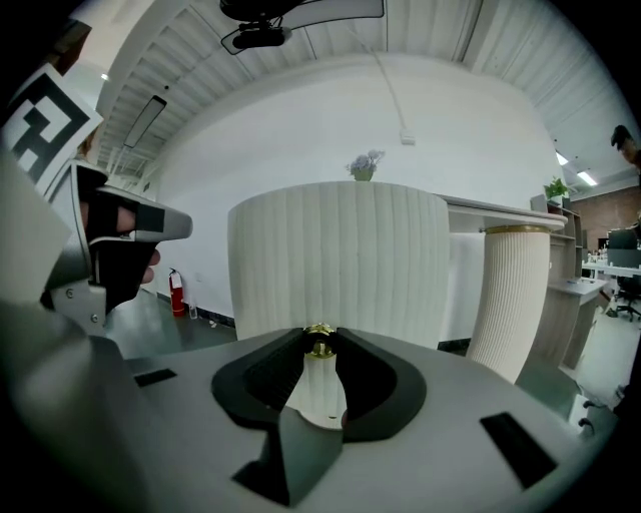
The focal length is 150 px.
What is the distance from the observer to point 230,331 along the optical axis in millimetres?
1044

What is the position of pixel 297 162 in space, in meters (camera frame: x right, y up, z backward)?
(-0.145, 0.606, -0.907)

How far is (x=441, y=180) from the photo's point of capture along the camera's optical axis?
0.691 m

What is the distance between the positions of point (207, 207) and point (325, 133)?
1.139 meters

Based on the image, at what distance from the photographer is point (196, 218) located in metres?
1.178

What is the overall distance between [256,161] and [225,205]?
0.426m

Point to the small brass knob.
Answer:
[319,344]

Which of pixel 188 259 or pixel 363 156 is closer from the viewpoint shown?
pixel 363 156

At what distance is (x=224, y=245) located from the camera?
1076 millimetres

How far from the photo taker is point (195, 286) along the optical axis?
3.937 feet

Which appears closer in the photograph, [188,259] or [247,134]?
[247,134]

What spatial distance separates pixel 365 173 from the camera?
23.36 inches

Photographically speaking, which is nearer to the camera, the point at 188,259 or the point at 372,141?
the point at 372,141

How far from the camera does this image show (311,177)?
2.904ft

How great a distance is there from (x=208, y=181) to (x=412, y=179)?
162.9cm

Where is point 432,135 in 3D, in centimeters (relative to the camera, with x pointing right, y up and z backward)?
(72.0, 76.0, -68.3)

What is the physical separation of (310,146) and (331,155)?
165 millimetres

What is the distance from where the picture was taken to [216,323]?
3.704 feet
